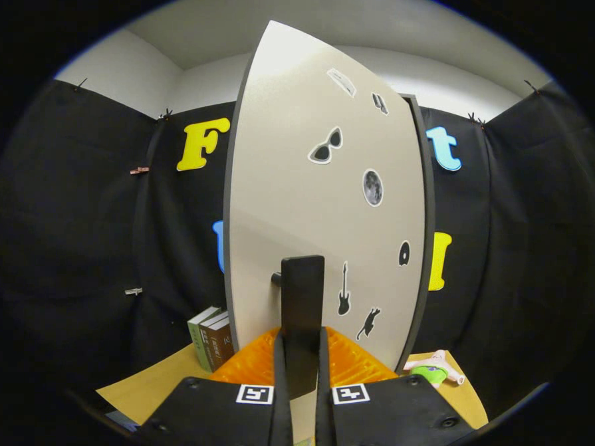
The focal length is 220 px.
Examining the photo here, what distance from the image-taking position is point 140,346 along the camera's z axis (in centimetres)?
72.1

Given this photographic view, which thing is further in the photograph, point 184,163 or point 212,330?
point 184,163

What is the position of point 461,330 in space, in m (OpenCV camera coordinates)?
(0.851, 0.624, 0.750)

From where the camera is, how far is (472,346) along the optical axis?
646mm

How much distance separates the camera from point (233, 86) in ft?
3.030

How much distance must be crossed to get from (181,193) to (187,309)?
64.5 cm

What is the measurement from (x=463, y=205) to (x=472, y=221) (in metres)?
0.096

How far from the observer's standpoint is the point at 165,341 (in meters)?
0.860

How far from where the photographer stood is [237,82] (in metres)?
0.923

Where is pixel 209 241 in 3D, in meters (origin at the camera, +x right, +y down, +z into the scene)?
(-0.384, 0.087, 0.888)

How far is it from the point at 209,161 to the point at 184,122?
1.161 feet

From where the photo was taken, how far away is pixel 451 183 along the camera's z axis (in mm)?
775

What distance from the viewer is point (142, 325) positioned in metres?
0.789

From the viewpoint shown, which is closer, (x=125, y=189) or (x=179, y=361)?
(x=179, y=361)

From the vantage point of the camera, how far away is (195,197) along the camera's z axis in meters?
0.896

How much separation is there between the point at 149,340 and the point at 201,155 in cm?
111.1

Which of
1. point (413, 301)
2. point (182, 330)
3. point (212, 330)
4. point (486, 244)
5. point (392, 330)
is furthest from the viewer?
point (182, 330)
